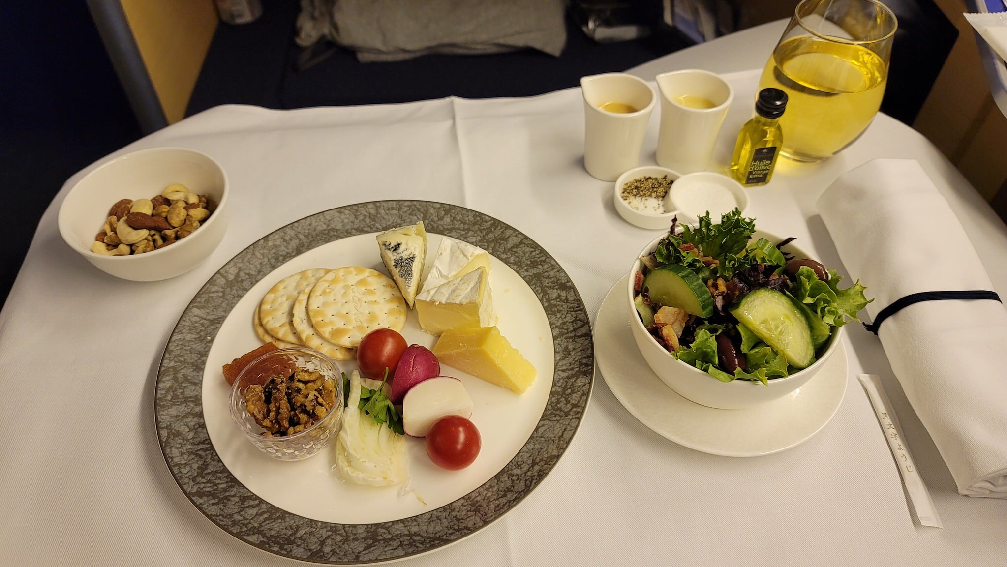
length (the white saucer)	127 mm
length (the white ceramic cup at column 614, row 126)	79 mm
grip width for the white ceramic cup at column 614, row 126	45 mm
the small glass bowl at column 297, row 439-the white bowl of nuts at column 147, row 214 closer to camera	The small glass bowl
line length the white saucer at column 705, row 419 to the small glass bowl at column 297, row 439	214 mm
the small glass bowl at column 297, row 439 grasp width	59 mm
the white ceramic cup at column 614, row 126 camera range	477 mm
